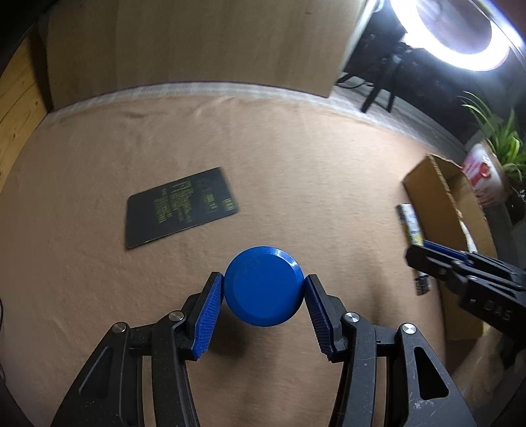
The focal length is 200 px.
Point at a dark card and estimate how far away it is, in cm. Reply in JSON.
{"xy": [198, 199], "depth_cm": 17.0}
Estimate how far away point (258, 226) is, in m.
0.172
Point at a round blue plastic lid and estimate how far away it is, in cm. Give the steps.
Position in the image: (263, 279)
Edges: (223, 286), (303, 286)
Span in the image = 303 - 223 = 80 px
True span ≈ 4.7 cm
Distance from the camera = focal length × true span / span in the image = 200 × 4.7 / 80 = 11.8 cm
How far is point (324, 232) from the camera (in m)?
0.184
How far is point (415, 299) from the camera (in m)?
0.174
